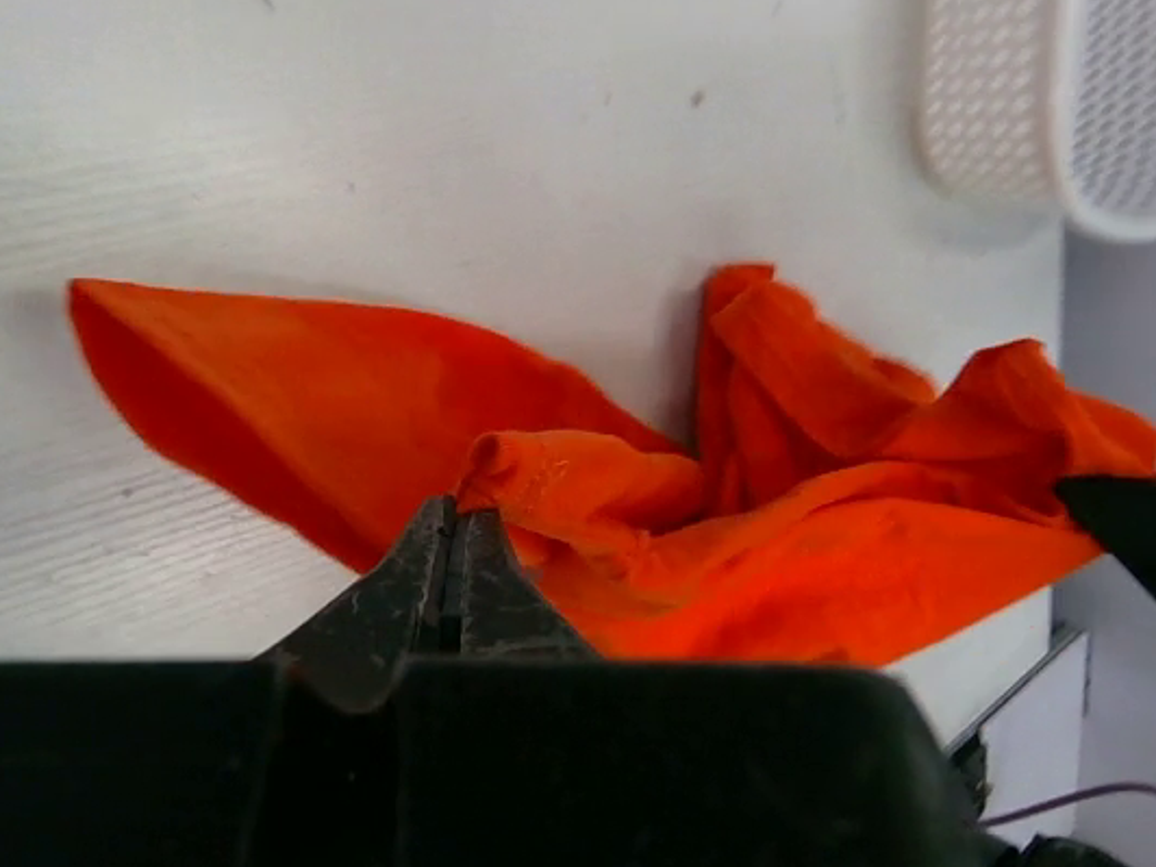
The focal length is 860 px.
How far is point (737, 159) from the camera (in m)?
0.41
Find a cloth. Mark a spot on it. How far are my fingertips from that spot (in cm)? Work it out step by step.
Where the fingertips would meet: pixel (461, 521), depth ≈ 14.9 cm
Cloth: pixel (852, 513), depth ≈ 30.7 cm
Ahead = object depth - fingertip depth = 30.7 - 14.9 = 15.8 cm
Right of the fingertips ≈ 13.5 cm
Down from the fingertips ≈ 1.5 cm
Distance = √(ahead² + right² + down²) = √(15.8² + 13.5² + 1.5²) = 20.8 cm
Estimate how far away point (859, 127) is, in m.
0.46
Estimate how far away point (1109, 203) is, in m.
0.49
